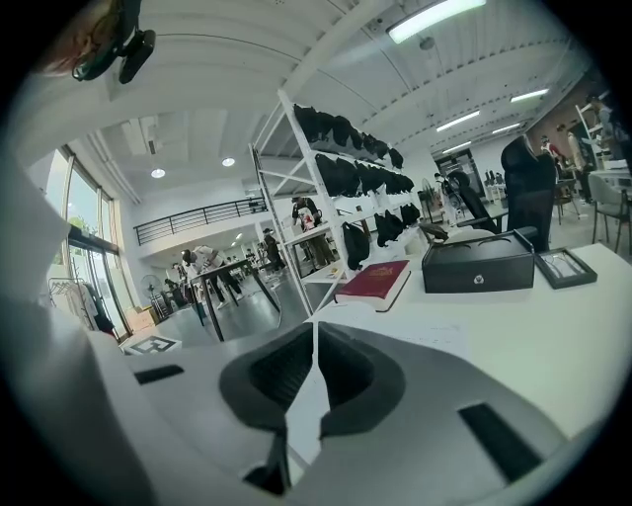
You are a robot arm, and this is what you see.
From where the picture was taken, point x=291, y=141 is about 1133 mm away.
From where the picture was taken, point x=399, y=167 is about 1809 mm away.
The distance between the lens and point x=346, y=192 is 838 mm.
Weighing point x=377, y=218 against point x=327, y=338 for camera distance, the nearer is point x=327, y=338.
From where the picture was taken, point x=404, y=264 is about 412 mm away.
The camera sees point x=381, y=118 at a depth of 2241 mm.
